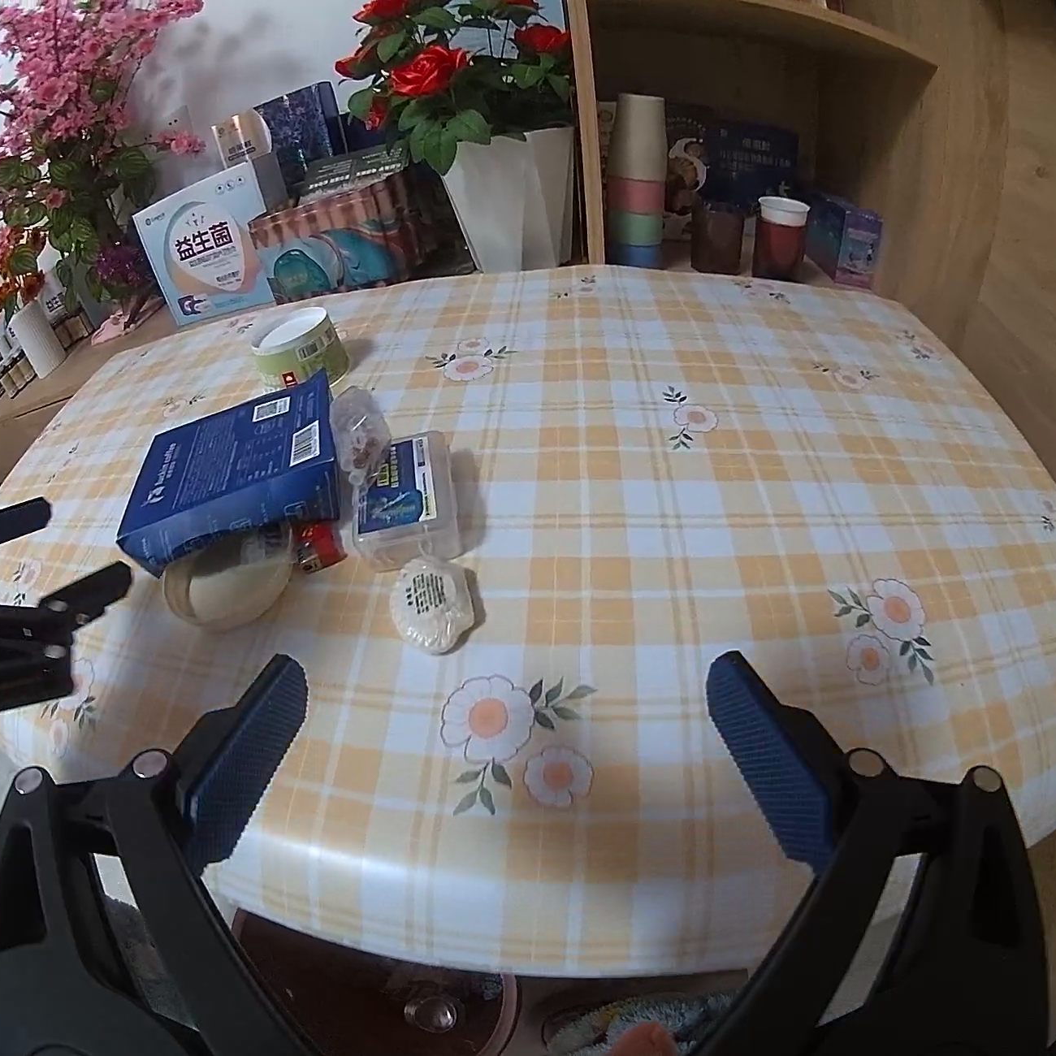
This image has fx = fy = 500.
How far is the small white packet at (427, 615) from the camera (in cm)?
24.2
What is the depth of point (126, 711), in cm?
20.7
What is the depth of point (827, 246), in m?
0.53
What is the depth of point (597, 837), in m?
0.16
